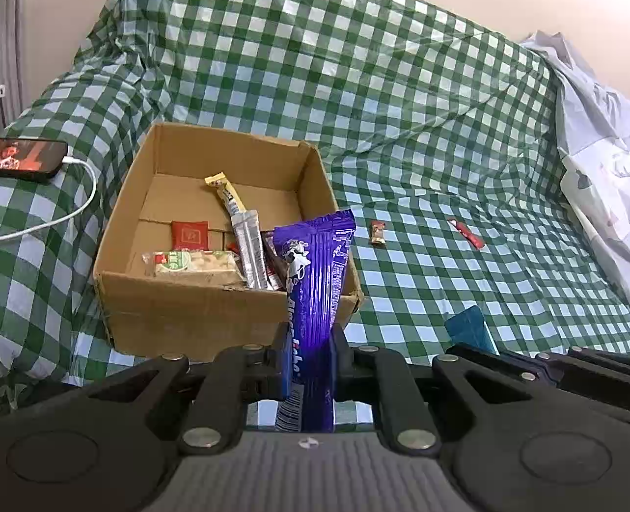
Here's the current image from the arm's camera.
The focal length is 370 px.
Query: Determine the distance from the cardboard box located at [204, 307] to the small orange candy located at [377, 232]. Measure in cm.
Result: 42 cm.
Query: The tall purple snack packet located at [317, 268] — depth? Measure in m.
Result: 0.15 m.
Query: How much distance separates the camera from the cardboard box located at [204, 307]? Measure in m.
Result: 0.35 m.
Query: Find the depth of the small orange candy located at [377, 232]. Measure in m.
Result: 0.68 m.
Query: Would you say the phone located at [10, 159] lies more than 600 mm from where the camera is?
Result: No.
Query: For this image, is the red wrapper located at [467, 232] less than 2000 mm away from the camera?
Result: Yes.
